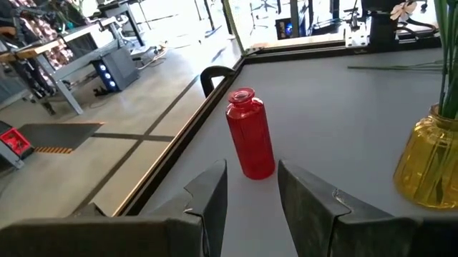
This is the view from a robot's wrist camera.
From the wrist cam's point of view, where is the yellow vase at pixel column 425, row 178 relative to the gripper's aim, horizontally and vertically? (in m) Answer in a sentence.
The horizontal and vertical correction to target the yellow vase at pixel column 425, row 178 is 0.197 metres to the right and 0.077 metres down.
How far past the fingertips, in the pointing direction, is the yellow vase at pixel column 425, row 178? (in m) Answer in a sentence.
The forward offset of the yellow vase at pixel column 425, row 178 from the gripper's fingertips along the gripper's pointing direction is 0.117 metres.
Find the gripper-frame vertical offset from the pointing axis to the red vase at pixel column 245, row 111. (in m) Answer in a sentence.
In the end effector's frame, the vertical correction needed to align with the red vase at pixel column 245, row 111 is 0.020 metres down.
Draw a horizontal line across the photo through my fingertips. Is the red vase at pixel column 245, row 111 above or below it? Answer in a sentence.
In the photo, the red vase at pixel column 245, row 111 is above the fingertips.
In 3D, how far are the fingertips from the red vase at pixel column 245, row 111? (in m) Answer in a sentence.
The distance separating the red vase at pixel column 245, row 111 from the fingertips is 0.185 metres.
